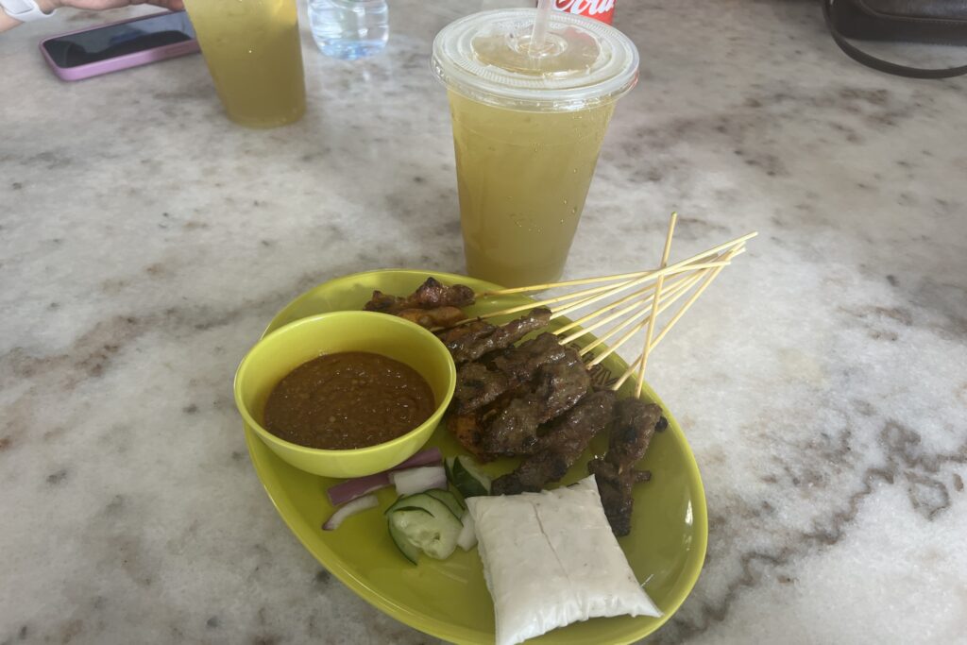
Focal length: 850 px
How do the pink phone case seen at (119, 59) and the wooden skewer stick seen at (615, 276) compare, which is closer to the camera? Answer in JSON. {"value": "wooden skewer stick"}
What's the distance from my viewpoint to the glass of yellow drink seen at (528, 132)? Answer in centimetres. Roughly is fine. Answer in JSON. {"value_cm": 38}
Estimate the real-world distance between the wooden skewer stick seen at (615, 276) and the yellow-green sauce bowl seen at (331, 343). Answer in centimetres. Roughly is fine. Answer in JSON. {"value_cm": 13}
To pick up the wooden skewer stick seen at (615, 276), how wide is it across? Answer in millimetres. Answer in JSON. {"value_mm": 3}
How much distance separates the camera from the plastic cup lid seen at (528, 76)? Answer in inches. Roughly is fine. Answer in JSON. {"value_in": 15}
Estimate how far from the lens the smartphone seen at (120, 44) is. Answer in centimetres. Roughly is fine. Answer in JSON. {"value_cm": 61}
